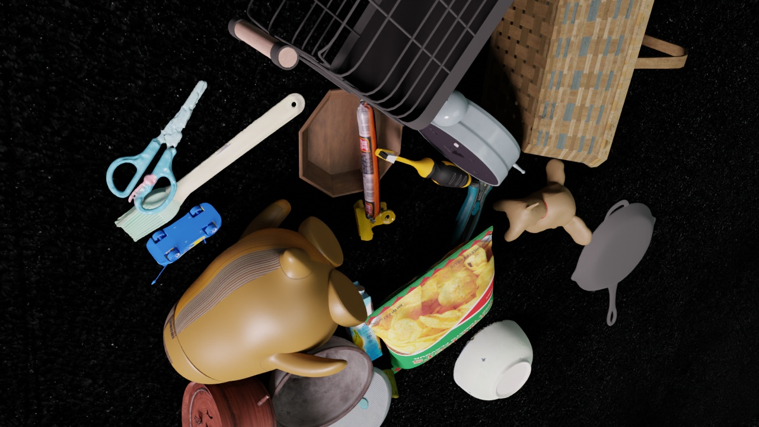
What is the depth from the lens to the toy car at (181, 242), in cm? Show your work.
Edges: (151, 283), (221, 225)
True size across the line of sight ≈ 9.3 cm
Size in the image = √((221 − 151)² + (283 − 225)²) = 91 px
Focal length ≈ 540 px
Distance from the camera = focal length × true size / size in the image = 540 × 9.3 / 91 = 55.2 cm
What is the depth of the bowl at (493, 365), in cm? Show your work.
Edges: (494, 322), (494, 400)
True size across the line of sight ≈ 13.7 cm
Size in the image = 400 − 322 = 78 px
Distance from the camera = focal length × true size / size in the image = 540 × 13.7 / 78 = 94.8 cm
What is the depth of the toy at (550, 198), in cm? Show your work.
Edges: (550, 159), (585, 245)
True size across the line of sight ≈ 13.3 cm
Size in the image = √((585 − 550)² + (245 − 159)²) = 93 px
Distance from the camera = focal length × true size / size in the image = 540 × 13.3 / 93 = 77.2 cm
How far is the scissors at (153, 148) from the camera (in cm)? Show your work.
Edges: (106, 182), (206, 87)
True size across the line of sight ≈ 12.7 cm
Size in the image = √((206 − 106)² + (182 − 87)²) = 138 px
Distance from the camera = focal length × true size / size in the image = 540 × 12.7 / 138 = 49.7 cm
